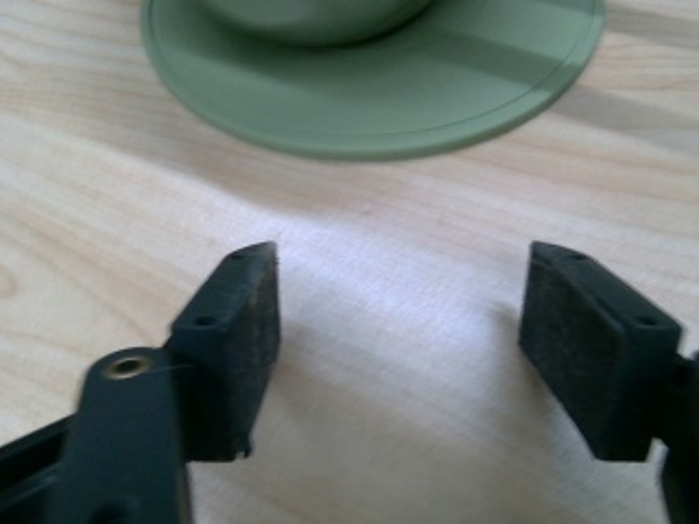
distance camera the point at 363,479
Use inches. 3.8 in
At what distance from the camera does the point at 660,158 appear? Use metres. 0.130 m
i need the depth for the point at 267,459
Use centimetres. 9.9 cm
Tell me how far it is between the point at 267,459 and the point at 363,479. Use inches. 0.8 in
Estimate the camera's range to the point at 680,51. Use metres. 0.150 m
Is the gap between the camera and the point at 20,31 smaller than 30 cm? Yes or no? yes
